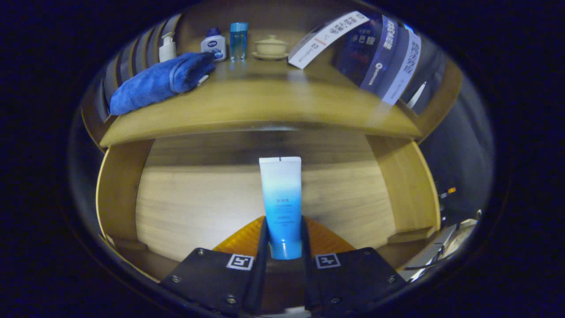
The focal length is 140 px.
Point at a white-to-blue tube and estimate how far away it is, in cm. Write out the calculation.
Position in the image: (280, 203)
Edges: (264, 209), (301, 207)
Size in pixels = √((301 − 264)² + (209 − 207)²) = 37 px
True size ≈ 3.2 cm
Depth = focal length × true size ÷ size in pixels = 140 × 3.2 ÷ 37 = 12.1 cm
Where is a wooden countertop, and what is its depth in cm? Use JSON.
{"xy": [273, 105], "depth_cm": 12.8}
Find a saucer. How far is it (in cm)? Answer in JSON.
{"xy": [271, 57], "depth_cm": 22.3}
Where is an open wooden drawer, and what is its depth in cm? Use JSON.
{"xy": [185, 207], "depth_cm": 17.1}
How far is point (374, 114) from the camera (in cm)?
15.1
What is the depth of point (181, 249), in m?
0.135
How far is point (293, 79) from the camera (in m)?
0.173
